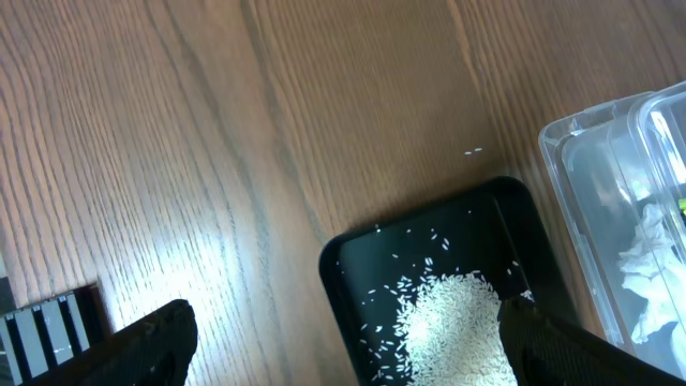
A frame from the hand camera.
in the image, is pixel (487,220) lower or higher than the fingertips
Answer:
higher
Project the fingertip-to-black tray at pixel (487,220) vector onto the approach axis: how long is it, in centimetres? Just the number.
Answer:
20.7
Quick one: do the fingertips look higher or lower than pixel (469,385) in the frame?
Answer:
higher
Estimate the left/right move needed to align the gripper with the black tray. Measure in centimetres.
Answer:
right: 13.1
